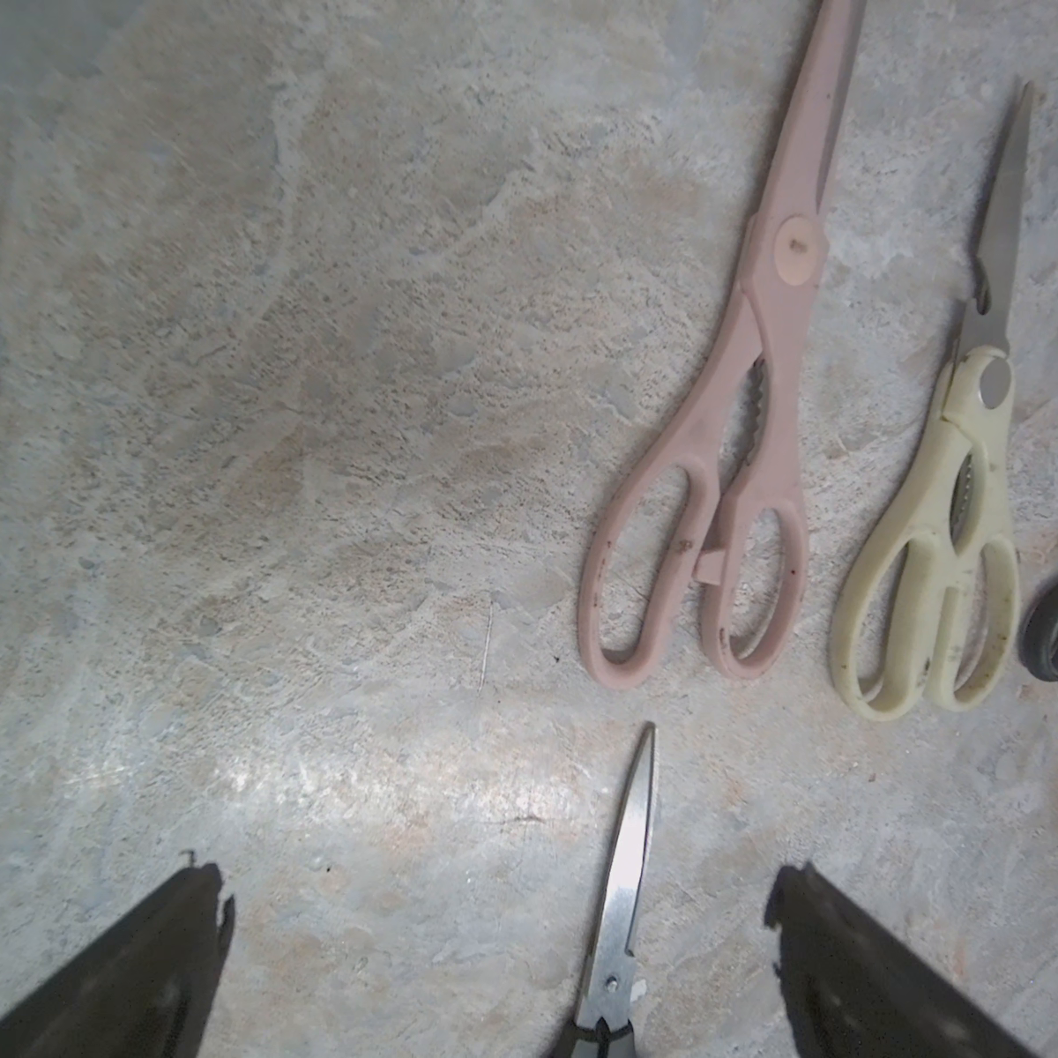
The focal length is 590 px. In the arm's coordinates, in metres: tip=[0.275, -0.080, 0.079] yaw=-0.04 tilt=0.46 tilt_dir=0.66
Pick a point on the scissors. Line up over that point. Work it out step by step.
Scissors: pixel (779, 270)
Spot straight below the gripper: (412, 712)
Offset right in the picture ≈ 0.102 m
Offset up in the picture ≈ 0.110 m
Picture right, in the arm's axes = (cos(yaw), sin(yaw)) = (cos(-0.04), sin(-0.04)) = (0.999, -0.040)
Picture up, in the arm's axes = (-sin(yaw), cos(yaw)) = (0.040, 0.999)
Move = offset right × picture right + offset up × picture up = 0.102 × (0.999, -0.040) + 0.110 × (0.040, 0.999) = (0.106, 0.106) m
Goal = tip + move = (0.275, -0.080) + (0.106, 0.106) = (0.381, 0.026) m
Length of the move = √(0.106² + 0.106²) = 0.150 m
Lined up before moving (within 0.02 m)? 0.150 ≥ 0.02, so no
